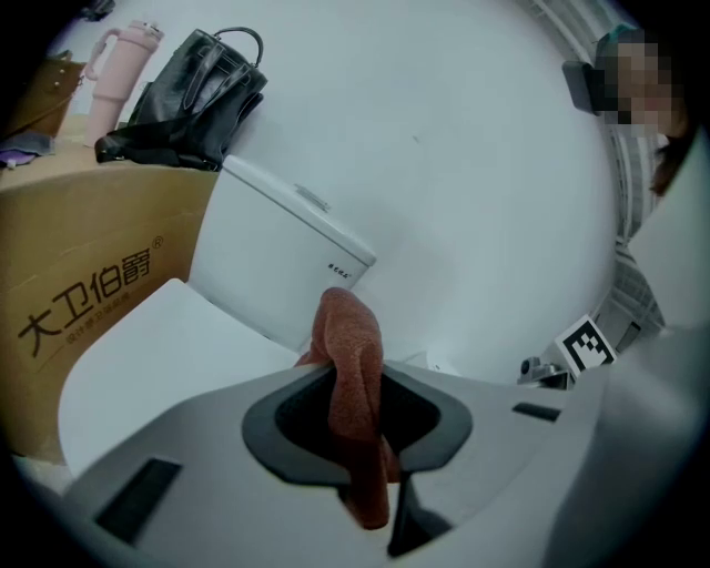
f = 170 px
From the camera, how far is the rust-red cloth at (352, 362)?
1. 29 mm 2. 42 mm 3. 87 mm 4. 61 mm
3
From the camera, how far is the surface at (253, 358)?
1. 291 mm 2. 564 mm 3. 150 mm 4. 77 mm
1
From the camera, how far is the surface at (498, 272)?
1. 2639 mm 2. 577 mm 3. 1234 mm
2
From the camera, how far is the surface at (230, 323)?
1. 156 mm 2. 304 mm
2
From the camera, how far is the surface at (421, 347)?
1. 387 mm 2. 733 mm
2
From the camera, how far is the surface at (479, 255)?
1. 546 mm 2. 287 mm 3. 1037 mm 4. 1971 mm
1
